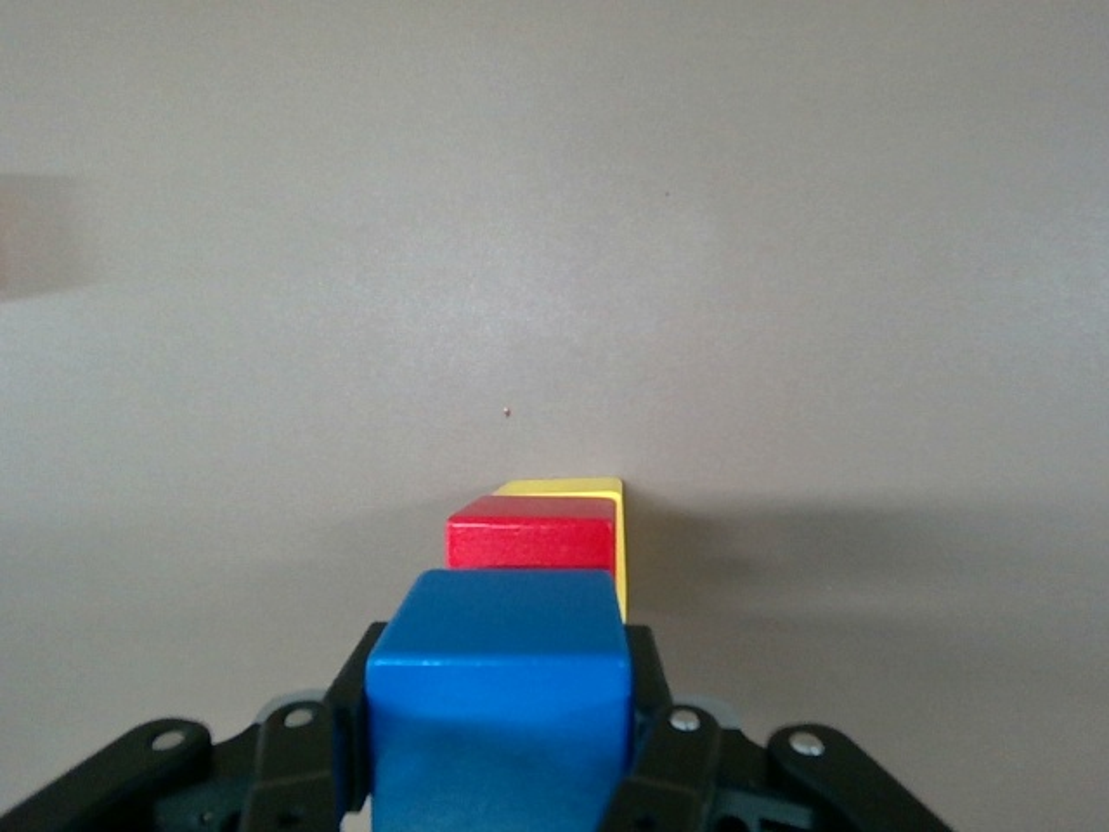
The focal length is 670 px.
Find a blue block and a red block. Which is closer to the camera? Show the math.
Blue block: pixel (498, 671), depth: about 12.4 cm
Red block: pixel (503, 533), depth: about 17.9 cm
Compare the depths: 12.4 < 17.9
Closer: blue block
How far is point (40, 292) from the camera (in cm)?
31.4
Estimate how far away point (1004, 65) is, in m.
0.27
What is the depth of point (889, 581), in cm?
28.1
